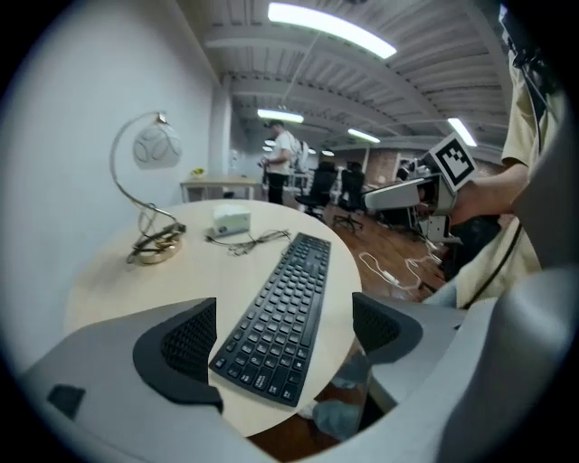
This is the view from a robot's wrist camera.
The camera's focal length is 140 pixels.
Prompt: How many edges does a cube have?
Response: A cube has twelve edges.

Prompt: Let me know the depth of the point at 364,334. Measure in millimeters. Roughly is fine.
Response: roughly 85 mm

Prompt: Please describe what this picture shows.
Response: A wide-angle view from a gripper shows a black keyboard, a small box, a cable and a curved metallic stand on a pale table, with a person's arm holding a device bearing a black-and-white marker on the right and an office-like room with another person behind.

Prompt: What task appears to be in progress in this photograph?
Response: A gripper appears to be reaching towards a black keyboard, possibly to grasp or move it.

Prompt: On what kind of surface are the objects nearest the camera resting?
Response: A light-coloured, rounded tabletop

